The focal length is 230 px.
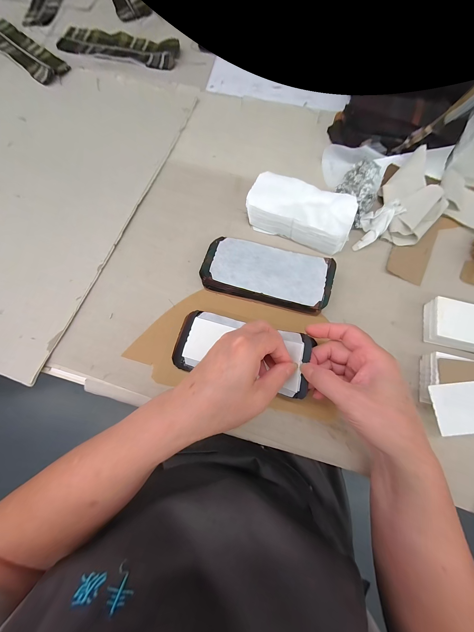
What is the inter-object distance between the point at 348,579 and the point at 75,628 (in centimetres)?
19.6

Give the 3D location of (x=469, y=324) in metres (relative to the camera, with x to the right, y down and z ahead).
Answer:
(0.287, 0.011, 0.279)

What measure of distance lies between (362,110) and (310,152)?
0.084 metres

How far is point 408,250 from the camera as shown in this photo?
0.327m

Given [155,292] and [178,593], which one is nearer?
[178,593]

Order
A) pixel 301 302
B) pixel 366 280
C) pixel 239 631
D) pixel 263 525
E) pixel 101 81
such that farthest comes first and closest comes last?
pixel 101 81, pixel 366 280, pixel 301 302, pixel 263 525, pixel 239 631

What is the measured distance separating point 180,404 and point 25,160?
0.535 metres

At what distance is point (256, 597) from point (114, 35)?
903 mm

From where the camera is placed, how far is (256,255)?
1.006ft

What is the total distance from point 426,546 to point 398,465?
0.068m

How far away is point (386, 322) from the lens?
0.997 ft

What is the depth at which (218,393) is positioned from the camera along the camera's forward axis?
17.4cm

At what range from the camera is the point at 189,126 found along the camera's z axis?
40.9 cm

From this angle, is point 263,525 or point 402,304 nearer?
point 263,525

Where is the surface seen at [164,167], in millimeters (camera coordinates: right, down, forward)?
(-121, -250, 380)

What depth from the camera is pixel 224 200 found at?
36.0 centimetres

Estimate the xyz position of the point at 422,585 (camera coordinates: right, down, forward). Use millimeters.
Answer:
(151, 218, 183)

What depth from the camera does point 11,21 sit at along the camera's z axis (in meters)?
0.503

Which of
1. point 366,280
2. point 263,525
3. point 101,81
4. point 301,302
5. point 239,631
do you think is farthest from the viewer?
point 101,81

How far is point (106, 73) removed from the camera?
0.445m

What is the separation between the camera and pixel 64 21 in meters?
0.495

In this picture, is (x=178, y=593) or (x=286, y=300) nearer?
(x=178, y=593)

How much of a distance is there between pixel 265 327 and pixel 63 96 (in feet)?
1.917
